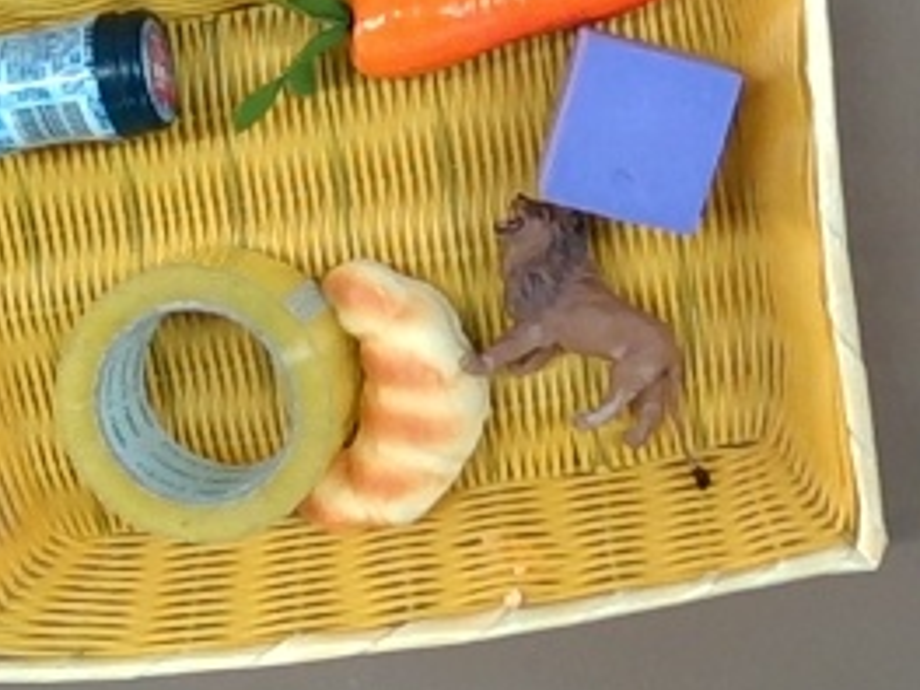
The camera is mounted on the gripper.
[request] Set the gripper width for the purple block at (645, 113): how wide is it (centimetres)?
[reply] The purple block at (645, 113): about 6.0 centimetres.
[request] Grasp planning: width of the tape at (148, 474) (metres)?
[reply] My estimate is 0.118 metres.
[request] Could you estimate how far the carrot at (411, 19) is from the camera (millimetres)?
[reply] The carrot at (411, 19) sits about 510 millimetres away.
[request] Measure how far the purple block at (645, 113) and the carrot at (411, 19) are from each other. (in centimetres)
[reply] It's about 9.6 centimetres.
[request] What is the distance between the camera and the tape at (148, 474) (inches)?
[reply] Close to 21.5 inches.
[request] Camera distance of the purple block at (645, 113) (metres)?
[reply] Roughly 0.493 metres.
